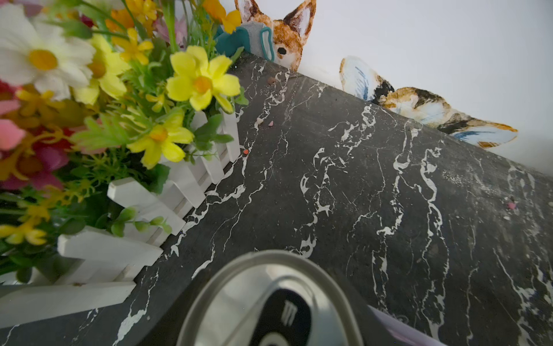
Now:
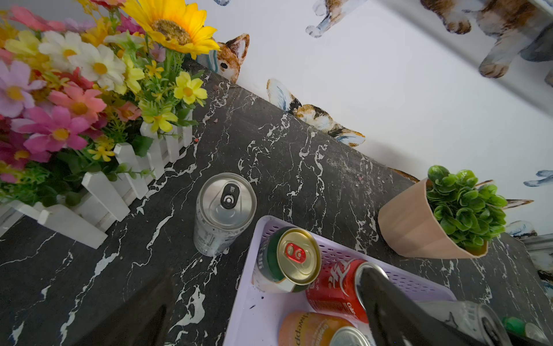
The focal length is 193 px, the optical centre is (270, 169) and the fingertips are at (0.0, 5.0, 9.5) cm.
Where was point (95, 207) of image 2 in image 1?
[104, 264]
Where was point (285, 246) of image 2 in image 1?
out of view
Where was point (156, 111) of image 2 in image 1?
[150, 127]
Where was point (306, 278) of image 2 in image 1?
out of view
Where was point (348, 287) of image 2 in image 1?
out of view
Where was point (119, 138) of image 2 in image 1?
[111, 175]
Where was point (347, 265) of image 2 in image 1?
out of view
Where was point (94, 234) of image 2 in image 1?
[111, 293]
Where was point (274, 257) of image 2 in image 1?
out of view
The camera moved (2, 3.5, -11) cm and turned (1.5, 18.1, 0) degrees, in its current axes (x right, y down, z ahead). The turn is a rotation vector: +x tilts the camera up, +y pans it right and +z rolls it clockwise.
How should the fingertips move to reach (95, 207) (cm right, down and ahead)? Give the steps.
Same point in image 1: (104, 264)
Lens distortion: small
Corrected for the turn = (104, 264) rotated by (-1.5, -18.1, 0) degrees = (-54, 317)
Disparity in x = -54 - 95 = -149 px
Pixels from centre = -54 - 270 = -324 px
Depth = (focal length · move right - pixels from centre · move ahead) / disparity = (193 · 2 - (-324) · (-11)) / (-149) = (386 - 3564) / (-149) = -3178 / (-149) = 21.3 cm
Right of the camera ≈ -19.3 cm
Down from the camera ≈ 3.9 cm
From the fingertips = (right, down, depth) - fingertips = (-19.3, 3.9, 21.3) - (0.0, 5.0, 9.5) = (-19.3, -1.1, 11.8) cm
Would the fingertips close on that exact spot? no
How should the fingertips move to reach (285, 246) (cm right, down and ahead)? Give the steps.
Same point in image 1: out of view, so can't triangulate
Depth by eye ≈ 21.3 cm
Right of the camera ≈ 1.6 cm
Down from the camera ≈ 8.0 cm
From the fingertips = (right, down, depth) - fingertips = (1.6, 8.0, 21.3) - (0.0, 5.0, 9.5) = (1.6, 3.0, 11.8) cm
Would the fingertips close on that exact spot? no
